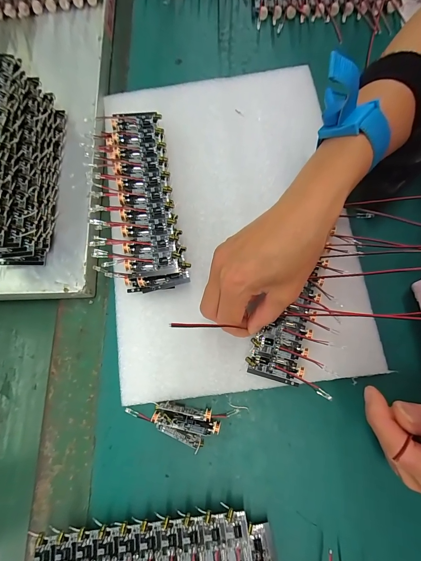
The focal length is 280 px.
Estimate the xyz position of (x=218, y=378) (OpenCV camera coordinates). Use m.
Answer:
(0.006, 0.082, 0.222)

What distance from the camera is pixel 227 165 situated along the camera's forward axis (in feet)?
0.929

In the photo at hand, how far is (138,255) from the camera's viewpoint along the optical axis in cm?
23.5

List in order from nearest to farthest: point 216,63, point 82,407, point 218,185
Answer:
point 82,407, point 218,185, point 216,63

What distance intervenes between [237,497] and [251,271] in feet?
0.571

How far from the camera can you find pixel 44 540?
18.7 cm

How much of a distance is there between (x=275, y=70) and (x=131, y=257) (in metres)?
0.256

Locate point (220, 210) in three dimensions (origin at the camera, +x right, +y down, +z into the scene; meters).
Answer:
(0.010, -0.064, 0.269)

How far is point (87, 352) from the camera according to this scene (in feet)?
0.800

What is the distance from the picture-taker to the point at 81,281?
0.791ft

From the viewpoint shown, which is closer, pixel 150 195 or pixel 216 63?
pixel 150 195

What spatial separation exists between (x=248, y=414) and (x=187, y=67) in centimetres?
37.7

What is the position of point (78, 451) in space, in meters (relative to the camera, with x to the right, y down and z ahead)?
(-0.111, 0.145, 0.218)

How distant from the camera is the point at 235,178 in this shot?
11.01 inches

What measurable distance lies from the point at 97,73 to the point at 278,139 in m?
0.206

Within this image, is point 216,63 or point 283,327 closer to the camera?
point 283,327

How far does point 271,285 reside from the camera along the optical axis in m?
0.179

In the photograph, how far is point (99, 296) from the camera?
260mm

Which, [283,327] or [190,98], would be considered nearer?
[283,327]

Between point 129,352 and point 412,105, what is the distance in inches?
10.72

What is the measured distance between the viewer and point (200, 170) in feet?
0.924

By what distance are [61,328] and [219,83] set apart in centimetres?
29.8

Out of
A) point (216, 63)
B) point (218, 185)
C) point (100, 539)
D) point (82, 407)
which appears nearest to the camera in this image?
point (100, 539)
